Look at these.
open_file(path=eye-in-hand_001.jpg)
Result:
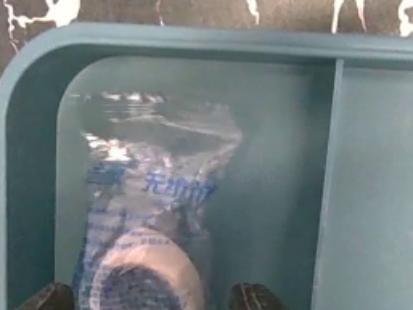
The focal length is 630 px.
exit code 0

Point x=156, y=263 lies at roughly 151 mm from the camera.
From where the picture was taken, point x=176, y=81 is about 166 mm away.
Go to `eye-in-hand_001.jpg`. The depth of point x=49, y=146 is 168 mm.
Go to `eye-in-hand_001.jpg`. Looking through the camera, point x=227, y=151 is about 166 mm away.
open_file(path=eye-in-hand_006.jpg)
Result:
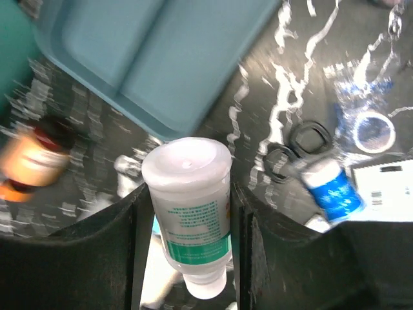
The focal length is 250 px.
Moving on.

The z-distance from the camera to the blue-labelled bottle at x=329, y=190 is 190 mm.
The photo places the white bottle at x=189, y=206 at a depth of 118 mm.
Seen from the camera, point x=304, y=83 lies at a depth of 208 mm.
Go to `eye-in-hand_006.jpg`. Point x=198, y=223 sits 122 mm from the camera.
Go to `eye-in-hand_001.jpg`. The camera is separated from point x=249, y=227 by 166 mm.
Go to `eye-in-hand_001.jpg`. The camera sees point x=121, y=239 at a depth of 154 mm.
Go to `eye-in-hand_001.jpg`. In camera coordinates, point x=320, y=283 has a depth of 163 mm.
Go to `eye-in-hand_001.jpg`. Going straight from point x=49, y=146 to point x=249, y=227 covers 57 mm.
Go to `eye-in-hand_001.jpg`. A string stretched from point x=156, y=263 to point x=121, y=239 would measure 11 mm.
